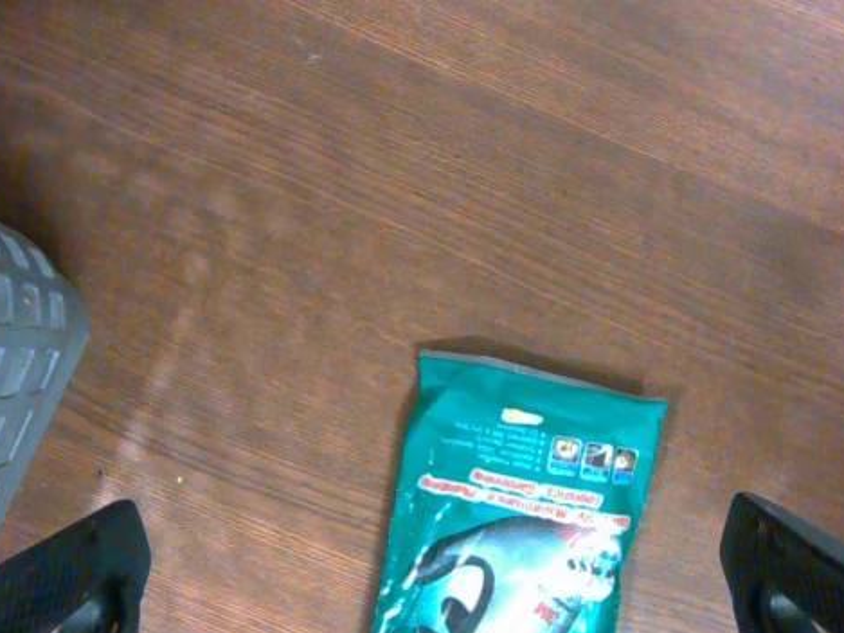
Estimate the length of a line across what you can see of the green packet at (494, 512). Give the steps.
Physical size ≈ 12.9 cm
Edge pixels: (397, 495), (632, 537)
Apparent size = sqrt((632 - 397)^2 + (537 - 495)^2) = 239 px
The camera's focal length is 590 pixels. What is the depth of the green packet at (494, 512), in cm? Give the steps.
Depth = focal length * physical size / apparent size = 590 * 12.9 / 239 = 31.8 cm
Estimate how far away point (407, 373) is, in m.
0.337
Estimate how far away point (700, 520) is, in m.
0.338
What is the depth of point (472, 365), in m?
0.327
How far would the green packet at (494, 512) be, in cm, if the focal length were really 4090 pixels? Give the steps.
Depth = focal length * physical size / apparent size = 4090 * 12.9 / 239 = 220.8 cm
